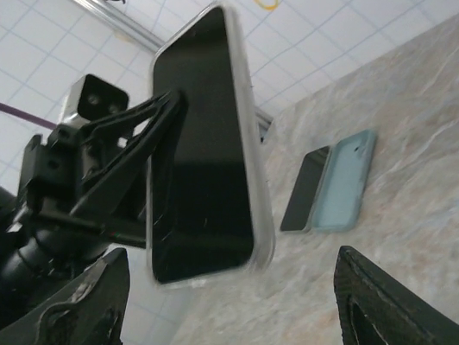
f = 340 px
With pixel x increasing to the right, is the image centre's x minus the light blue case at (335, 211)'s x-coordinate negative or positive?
negative
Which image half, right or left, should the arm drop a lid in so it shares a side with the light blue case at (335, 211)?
right
